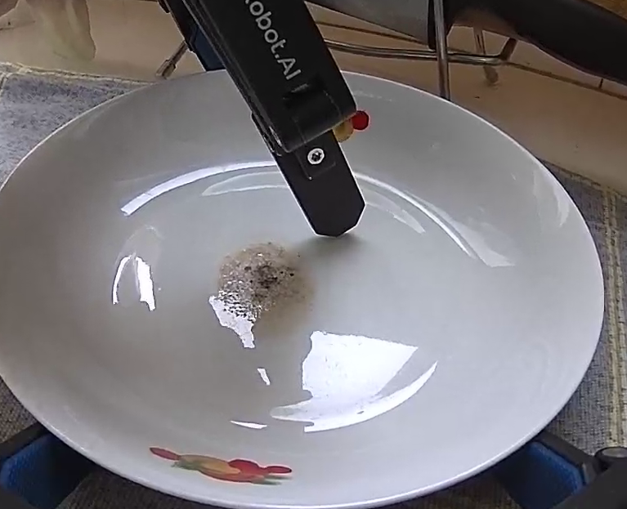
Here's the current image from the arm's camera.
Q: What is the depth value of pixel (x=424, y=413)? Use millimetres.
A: 137
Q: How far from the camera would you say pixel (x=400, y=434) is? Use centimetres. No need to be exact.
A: 13
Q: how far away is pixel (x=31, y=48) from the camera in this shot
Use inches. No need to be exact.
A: 13
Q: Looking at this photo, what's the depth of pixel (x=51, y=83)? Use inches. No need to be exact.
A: 11
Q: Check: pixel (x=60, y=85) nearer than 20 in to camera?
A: yes
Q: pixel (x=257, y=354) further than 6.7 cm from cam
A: yes
